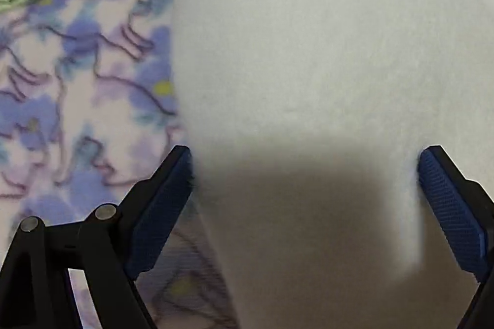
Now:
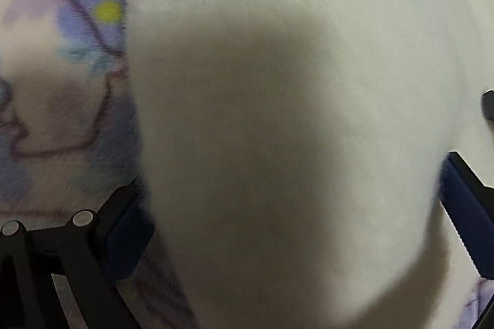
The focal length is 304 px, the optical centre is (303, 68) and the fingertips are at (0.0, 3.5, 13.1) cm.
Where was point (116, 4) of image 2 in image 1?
[168, 82]
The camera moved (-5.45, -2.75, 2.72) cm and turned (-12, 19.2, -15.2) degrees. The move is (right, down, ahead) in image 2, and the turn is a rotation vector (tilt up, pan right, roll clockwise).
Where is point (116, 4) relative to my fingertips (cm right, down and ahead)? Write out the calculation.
Same point in image 1: (168, 82)
Lens distortion: too large to triangulate
Estimated depth ≈ 11.3 cm
Right of the camera ≈ -8.2 cm
Down from the camera ≈ -2.8 cm
Offset = (right, down, depth) − fingertips = (-8.2, -2.8, 11.3) − (0.0, 3.5, 13.1) = (-8.2, -6.3, -1.8) cm
Would closing now pinch that exact spot? no
